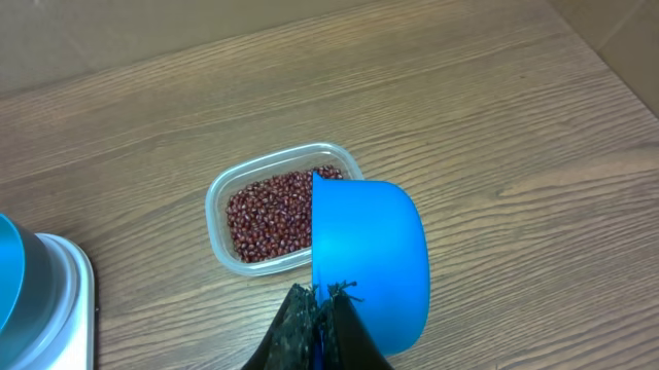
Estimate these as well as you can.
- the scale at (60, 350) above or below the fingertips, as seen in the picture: below
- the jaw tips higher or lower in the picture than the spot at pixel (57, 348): higher
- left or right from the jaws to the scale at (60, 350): left
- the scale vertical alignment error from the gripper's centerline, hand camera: 213 millimetres down
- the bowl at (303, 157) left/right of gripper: left
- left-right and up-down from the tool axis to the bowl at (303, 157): 27 millimetres left / 55 millimetres down
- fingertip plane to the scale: 153 millimetres
